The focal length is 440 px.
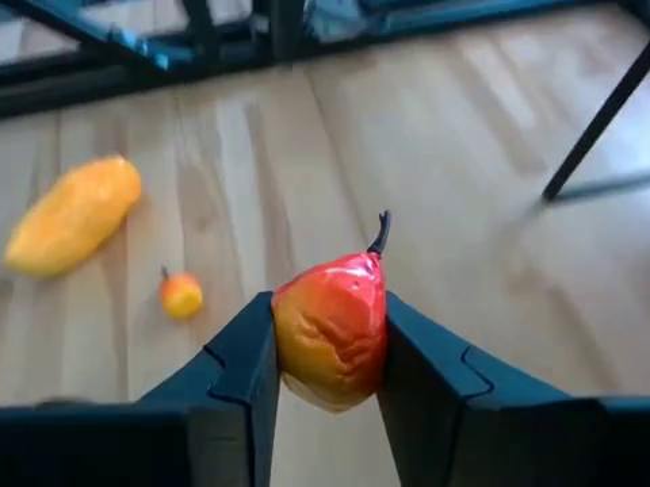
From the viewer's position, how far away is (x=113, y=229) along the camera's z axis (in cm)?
33.9

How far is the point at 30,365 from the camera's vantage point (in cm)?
29.1

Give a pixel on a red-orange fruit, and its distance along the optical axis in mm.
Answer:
(331, 318), 87 mm

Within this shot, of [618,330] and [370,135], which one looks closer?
[618,330]

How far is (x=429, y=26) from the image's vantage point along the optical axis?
48.0 centimetres

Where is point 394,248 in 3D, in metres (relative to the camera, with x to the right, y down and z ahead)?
(0.052, 0.004, 0.342)

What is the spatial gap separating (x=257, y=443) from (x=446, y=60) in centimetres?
47.2

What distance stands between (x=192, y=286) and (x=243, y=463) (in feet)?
0.845

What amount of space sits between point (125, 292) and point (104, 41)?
9.38 inches

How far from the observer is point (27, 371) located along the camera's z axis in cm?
28.8

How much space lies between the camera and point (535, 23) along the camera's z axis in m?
0.495

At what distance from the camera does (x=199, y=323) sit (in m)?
0.308

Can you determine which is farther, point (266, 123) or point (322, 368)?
point (266, 123)

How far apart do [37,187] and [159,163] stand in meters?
0.112

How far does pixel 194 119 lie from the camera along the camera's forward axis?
42.3cm

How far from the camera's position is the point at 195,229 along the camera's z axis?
0.353 metres

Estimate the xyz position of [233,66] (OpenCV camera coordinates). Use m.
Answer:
(-0.096, -0.184, 0.452)

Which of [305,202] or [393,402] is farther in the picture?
[305,202]
